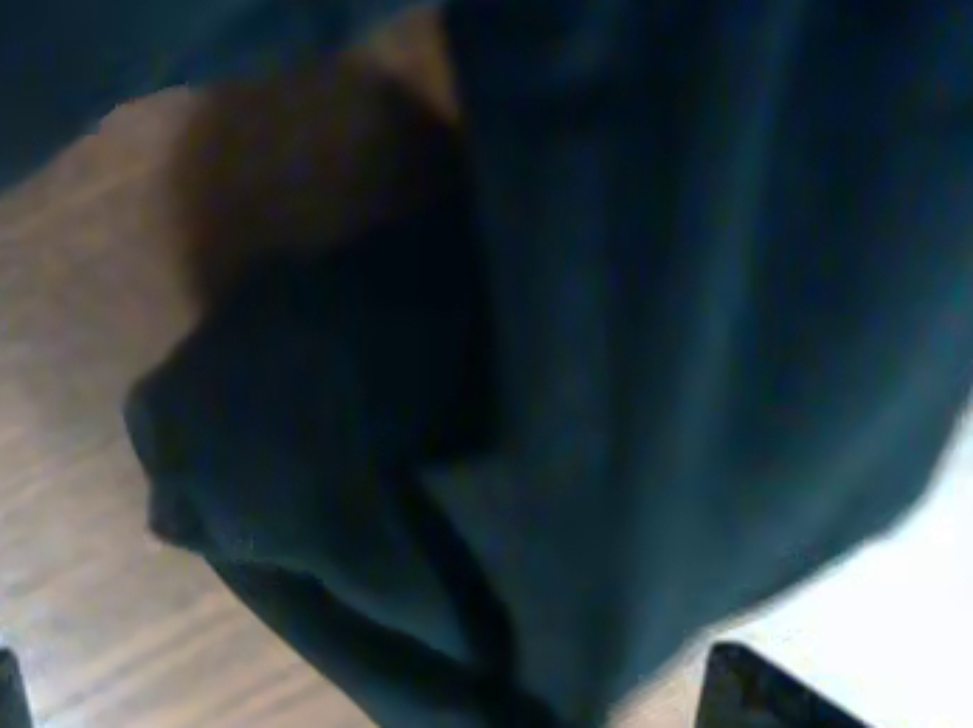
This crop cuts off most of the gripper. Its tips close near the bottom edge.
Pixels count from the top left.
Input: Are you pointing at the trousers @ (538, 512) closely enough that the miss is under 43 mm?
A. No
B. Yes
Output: B
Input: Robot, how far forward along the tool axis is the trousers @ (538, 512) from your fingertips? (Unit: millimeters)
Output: 20 mm
